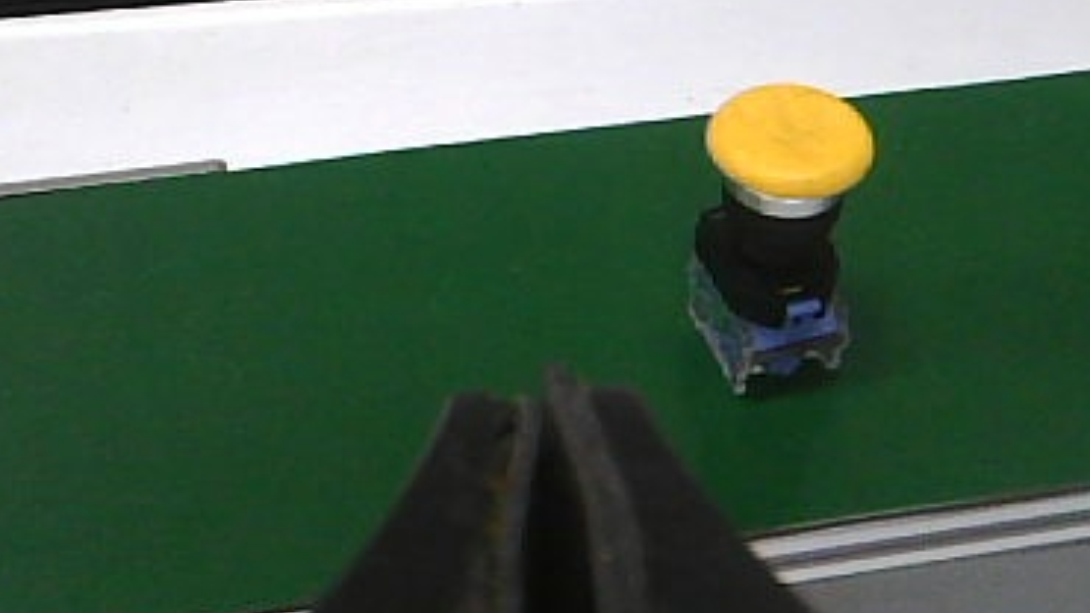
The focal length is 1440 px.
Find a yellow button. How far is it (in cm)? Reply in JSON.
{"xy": [782, 139], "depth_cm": 32.7}
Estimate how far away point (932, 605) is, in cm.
36.7
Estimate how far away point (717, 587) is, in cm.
8.4
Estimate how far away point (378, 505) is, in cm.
34.5
